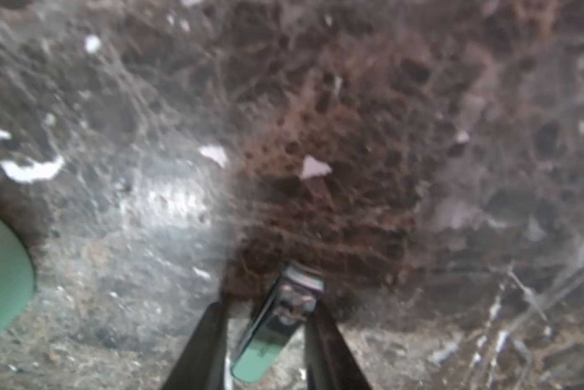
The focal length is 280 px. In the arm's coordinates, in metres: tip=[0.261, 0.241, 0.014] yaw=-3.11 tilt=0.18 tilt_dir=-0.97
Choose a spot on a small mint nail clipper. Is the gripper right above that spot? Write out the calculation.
Small mint nail clipper: pixel (275, 327)
Going straight down, the gripper lands at: (266, 314)
Offset right in the image ≈ 0.003 m
Offset up in the image ≈ 0.002 m
Image right, in the arm's axes = (cos(yaw), sin(yaw)) = (cos(-3.11), sin(-3.11)) = (-1.000, -0.032)
Image up, in the arm's axes = (-sin(yaw), cos(yaw)) = (0.032, -1.000)
Move = offset right · image right + offset up · image up = 0.003 · (-1.000, -0.032) + 0.002 · (0.032, -1.000) = (-0.003, -0.002) m
Goal = tip + move = (0.261, 0.241) + (-0.003, -0.002) = (0.258, 0.239) m
Distance to move = √((-0.003)² + (-0.002)²) = 0.004 m
Lined up (within 0.02 m)? 0.004 < 0.02, so yes
